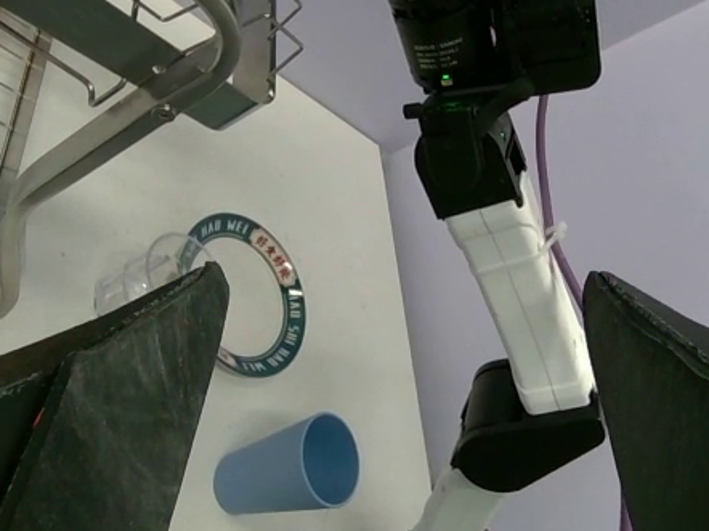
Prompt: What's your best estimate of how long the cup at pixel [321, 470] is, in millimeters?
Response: 143 mm.

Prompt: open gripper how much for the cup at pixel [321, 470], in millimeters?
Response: 71 mm.

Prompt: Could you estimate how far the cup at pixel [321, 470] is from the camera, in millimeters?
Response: 628 mm.

